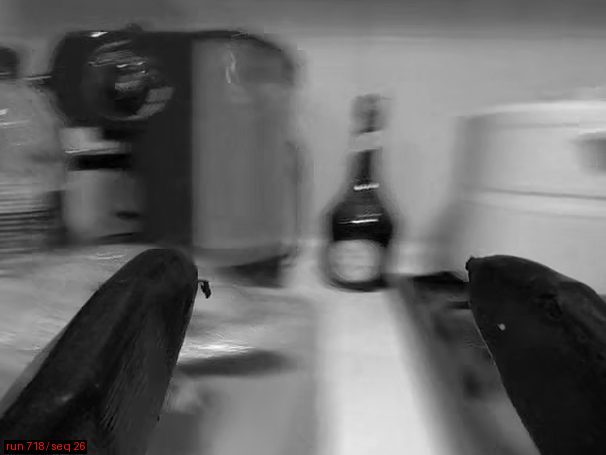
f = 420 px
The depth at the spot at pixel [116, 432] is 0.06 m.
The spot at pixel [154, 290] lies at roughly 0.08 m from the camera.
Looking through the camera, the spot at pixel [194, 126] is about 0.39 m away.
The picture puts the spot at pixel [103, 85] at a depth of 0.38 m.
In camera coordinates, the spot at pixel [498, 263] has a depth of 0.09 m.
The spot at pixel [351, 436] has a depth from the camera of 0.25 m.
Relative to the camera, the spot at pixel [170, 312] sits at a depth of 0.08 m.
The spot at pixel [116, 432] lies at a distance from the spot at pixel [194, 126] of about 0.36 m.
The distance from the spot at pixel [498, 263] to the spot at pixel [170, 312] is 0.07 m.
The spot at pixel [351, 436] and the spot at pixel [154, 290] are 0.22 m apart.
